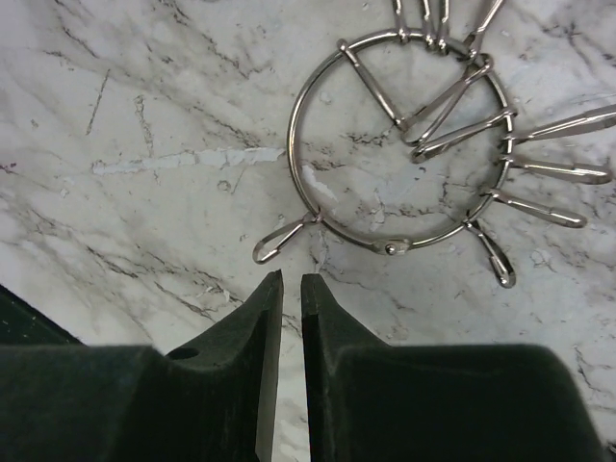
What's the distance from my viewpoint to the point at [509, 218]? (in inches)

5.9 in.

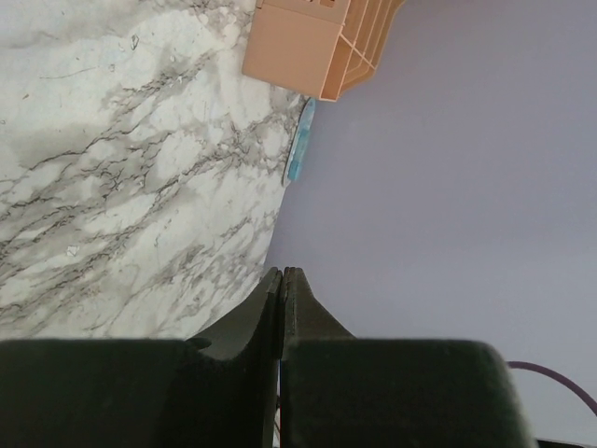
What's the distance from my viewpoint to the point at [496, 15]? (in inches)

22.6 in.

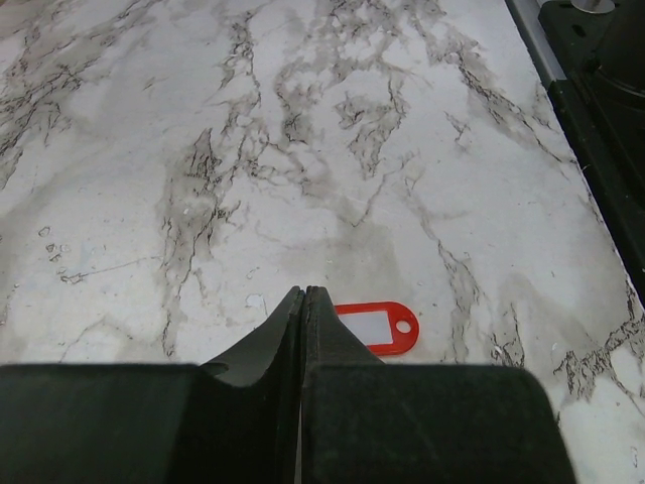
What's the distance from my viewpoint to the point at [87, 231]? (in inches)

7.5 in.

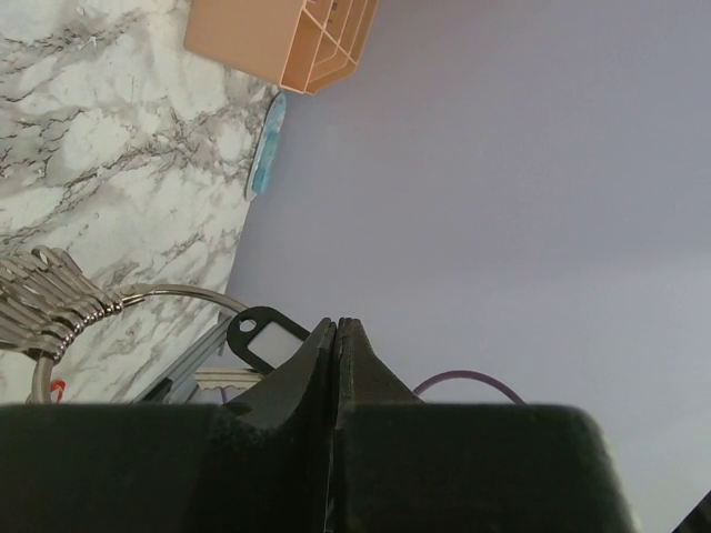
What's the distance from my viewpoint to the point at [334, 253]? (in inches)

29.7 in.

